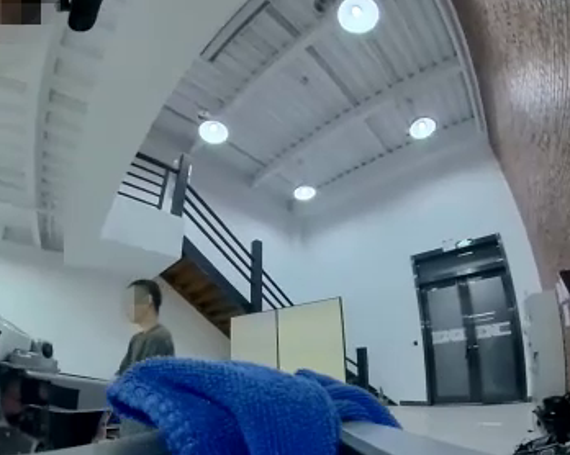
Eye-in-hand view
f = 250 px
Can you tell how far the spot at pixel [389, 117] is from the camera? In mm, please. 5487 millimeters
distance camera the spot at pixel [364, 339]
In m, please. 5.205 meters
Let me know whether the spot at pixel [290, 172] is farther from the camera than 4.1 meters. yes
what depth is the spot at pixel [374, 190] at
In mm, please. 6517 millimeters
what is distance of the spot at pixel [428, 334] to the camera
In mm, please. 4458 millimeters
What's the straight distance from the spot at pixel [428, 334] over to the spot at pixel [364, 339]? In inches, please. 57.3 inches
